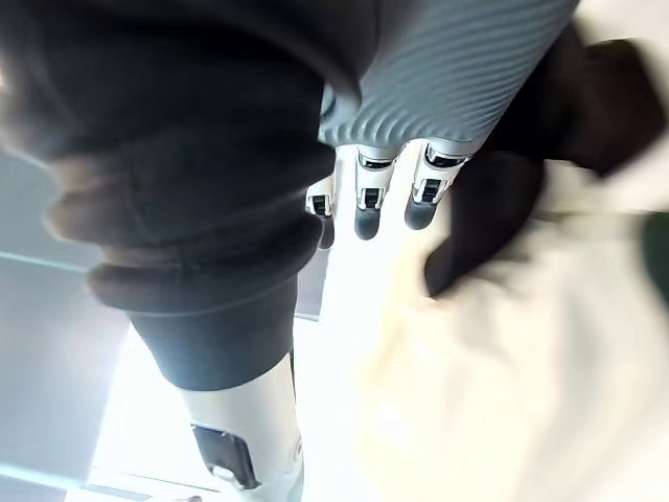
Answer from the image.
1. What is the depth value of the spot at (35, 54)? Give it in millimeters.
39 millimeters
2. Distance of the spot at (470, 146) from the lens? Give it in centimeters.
11.1 centimeters
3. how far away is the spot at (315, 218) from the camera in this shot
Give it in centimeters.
7.1 centimeters
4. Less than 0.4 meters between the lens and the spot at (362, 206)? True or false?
true
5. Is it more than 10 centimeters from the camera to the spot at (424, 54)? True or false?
false
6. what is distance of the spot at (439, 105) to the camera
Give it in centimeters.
8.4 centimeters
